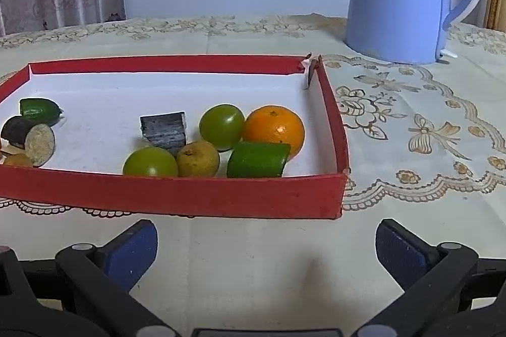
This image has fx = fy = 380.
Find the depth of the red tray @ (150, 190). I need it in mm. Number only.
209
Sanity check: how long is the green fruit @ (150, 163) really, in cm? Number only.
3.1
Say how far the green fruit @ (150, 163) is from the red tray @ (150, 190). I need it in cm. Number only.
1.7
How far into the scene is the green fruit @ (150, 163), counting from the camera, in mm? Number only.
218
